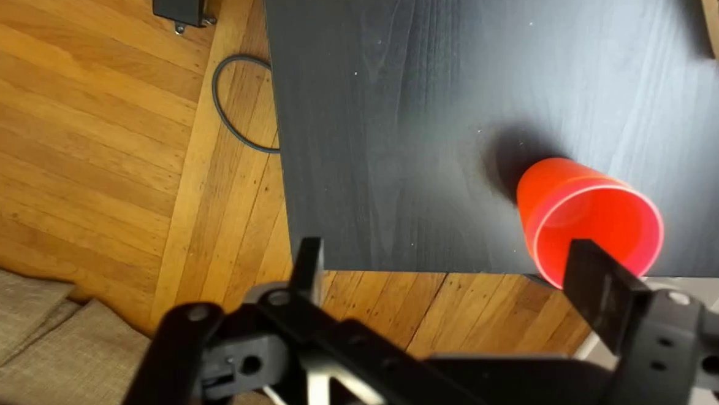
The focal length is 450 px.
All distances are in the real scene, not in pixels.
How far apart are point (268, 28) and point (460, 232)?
235 mm

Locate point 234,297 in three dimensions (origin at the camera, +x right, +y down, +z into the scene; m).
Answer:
(-0.285, 0.217, 1.019)

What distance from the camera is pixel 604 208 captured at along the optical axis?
13.62 inches

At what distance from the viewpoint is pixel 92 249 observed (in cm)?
100.9

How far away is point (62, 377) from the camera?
0.863m

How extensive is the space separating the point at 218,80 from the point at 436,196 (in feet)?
1.947

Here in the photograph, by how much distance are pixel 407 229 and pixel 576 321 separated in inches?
28.29

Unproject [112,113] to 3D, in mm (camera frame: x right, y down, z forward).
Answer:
(-484, -175, 883)

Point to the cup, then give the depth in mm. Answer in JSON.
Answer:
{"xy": [591, 214], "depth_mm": 360}

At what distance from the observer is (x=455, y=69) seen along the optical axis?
0.353m

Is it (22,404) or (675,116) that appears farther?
(22,404)

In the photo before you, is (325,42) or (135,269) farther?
(135,269)

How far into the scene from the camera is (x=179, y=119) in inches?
34.38

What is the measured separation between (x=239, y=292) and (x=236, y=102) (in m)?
0.427

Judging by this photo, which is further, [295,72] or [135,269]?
[135,269]

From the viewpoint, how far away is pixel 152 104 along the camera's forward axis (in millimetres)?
867

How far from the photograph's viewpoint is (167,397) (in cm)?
8.1

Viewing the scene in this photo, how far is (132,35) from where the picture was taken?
0.821 metres
